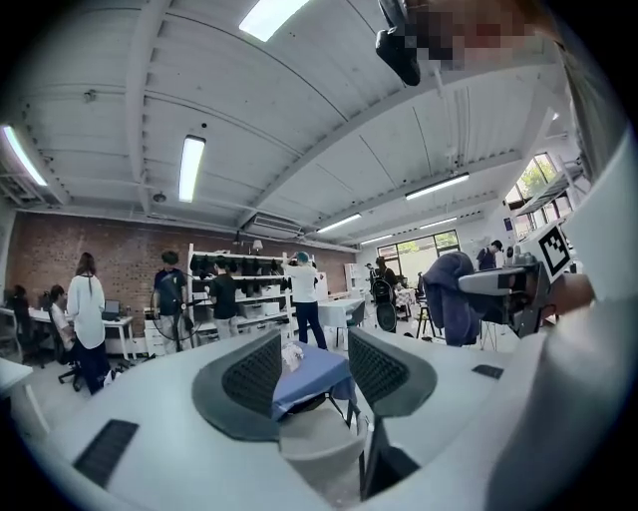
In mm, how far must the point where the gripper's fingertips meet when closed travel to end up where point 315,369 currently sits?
968

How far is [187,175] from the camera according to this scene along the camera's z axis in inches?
49.17

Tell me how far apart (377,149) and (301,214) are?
218.6 cm

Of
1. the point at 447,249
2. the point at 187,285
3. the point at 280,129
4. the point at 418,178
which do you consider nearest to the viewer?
the point at 280,129

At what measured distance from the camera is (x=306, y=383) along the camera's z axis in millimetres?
681

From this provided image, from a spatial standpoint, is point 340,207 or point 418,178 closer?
point 418,178

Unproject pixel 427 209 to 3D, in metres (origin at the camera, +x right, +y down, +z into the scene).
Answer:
(3.206, -1.374, 3.660)

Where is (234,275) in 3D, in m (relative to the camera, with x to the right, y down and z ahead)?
(-1.478, 0.351, 2.553)

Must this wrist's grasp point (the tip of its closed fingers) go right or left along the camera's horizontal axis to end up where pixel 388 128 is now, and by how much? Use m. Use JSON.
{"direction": "right", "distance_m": 0.873}

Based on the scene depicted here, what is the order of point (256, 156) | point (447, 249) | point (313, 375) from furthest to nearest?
point (447, 249), point (256, 156), point (313, 375)

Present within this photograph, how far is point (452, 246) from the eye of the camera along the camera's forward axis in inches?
170.11

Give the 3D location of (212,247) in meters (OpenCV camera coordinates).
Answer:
(-2.182, -0.207, 2.839)

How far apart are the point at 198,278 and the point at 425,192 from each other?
4128mm

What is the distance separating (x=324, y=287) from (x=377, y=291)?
2.096 metres

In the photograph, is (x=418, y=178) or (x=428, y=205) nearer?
(x=418, y=178)

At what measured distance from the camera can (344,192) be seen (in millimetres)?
2803

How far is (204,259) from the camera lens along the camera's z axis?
2.209 m

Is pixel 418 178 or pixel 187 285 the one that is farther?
pixel 418 178

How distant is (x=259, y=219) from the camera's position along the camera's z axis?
118.43 inches

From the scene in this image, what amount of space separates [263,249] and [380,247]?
4024 mm

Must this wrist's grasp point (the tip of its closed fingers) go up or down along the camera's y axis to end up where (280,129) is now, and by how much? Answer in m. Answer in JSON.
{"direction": "up", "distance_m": 1.478}

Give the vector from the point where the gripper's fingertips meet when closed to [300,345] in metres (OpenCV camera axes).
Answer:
(-0.141, 0.730, 1.099)

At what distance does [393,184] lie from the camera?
8.511 feet

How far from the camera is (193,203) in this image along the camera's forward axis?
2323mm

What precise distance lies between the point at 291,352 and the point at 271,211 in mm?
2948

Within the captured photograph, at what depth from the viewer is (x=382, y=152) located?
1804 millimetres

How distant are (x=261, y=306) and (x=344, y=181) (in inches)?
111.08
